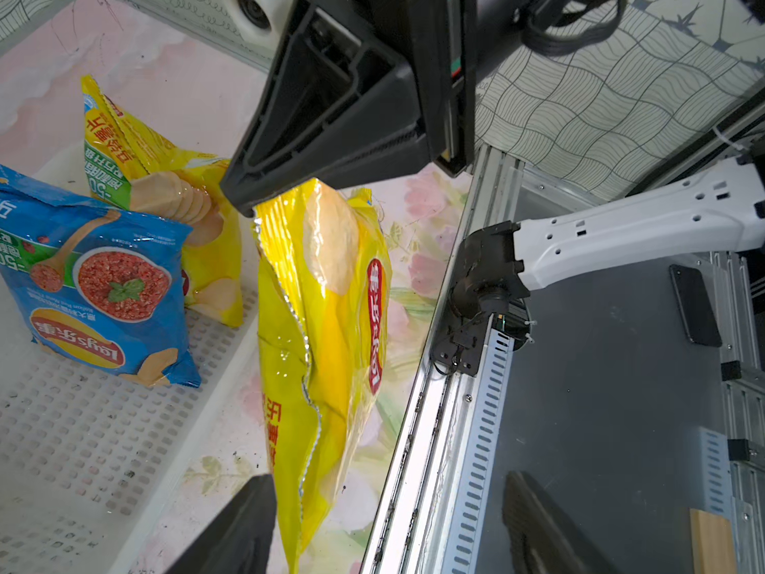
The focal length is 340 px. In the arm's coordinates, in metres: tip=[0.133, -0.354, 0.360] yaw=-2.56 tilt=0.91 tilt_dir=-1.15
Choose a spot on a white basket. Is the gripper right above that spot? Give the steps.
White basket: pixel (39, 452)
Spot straight below the gripper: (332, 471)
Error right in the image ~ -0.295 m
Error up in the image ~ 0.018 m
Image right, in the arm's axes = (cos(yaw), sin(yaw)) = (cos(-2.56), sin(-2.56)) = (-0.836, -0.549)
Image up, in the arm's axes = (-sin(yaw), cos(yaw)) = (0.549, -0.836)
Move = error right * image right + error up * image up = -0.295 * (-0.836, -0.549) + 0.018 * (0.549, -0.836) = (0.257, 0.147) m
Target = tip + move = (0.133, -0.354) + (0.257, 0.147) = (0.390, -0.207) m
Length of the move = sqrt(0.257**2 + 0.147**2) = 0.296 m
Lined up (within 0.02 m)? 0.296 >= 0.02, so no
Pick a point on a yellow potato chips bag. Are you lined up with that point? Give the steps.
Yellow potato chips bag: pixel (325, 329)
Spot straight below the gripper: (332, 471)
Error right in the image ~ -0.021 m
Error up in the image ~ 0.054 m
Image right, in the arm's axes = (cos(yaw), sin(yaw)) = (cos(-2.56), sin(-2.56)) = (-0.836, -0.549)
Image up, in the arm's axes = (-sin(yaw), cos(yaw)) = (0.549, -0.836)
Move = error right * image right + error up * image up = -0.021 * (-0.836, -0.549) + 0.054 * (0.549, -0.836) = (0.047, -0.034) m
Target = tip + move = (0.133, -0.354) + (0.047, -0.034) = (0.180, -0.388) m
Length of the move = sqrt(0.047**2 + (-0.034)**2) = 0.058 m
Lined up (within 0.02 m)? 0.058 >= 0.02, so no
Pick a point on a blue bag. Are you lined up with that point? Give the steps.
Blue bag: pixel (86, 275)
Spot straight below the gripper: (332, 471)
Error right in the image ~ -0.202 m
Error up in the image ~ 0.130 m
Image right, in the arm's axes = (cos(yaw), sin(yaw)) = (cos(-2.56), sin(-2.56)) = (-0.836, -0.549)
Image up, in the arm's axes = (-sin(yaw), cos(yaw)) = (0.549, -0.836)
Move = error right * image right + error up * image up = -0.202 * (-0.836, -0.549) + 0.130 * (0.549, -0.836) = (0.240, 0.002) m
Target = tip + move = (0.133, -0.354) + (0.240, 0.002) = (0.373, -0.352) m
Length of the move = sqrt(0.240**2 + 0.002**2) = 0.240 m
Lined up (within 0.02 m)? 0.240 >= 0.02, so no
